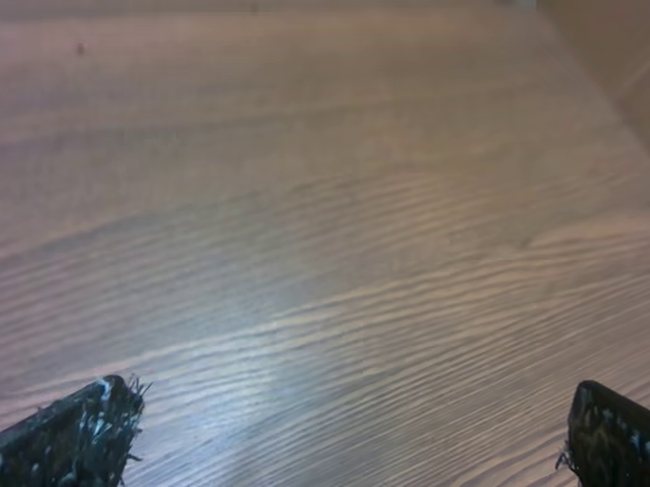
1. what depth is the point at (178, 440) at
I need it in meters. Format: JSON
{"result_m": 0.314}
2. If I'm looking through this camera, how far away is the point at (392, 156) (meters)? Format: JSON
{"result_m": 0.463}
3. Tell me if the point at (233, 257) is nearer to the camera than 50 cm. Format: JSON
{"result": true}
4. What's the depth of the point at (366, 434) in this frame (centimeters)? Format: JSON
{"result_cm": 33.2}
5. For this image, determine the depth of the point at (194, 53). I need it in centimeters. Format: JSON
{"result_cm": 48.6}
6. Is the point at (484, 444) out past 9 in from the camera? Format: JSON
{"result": true}
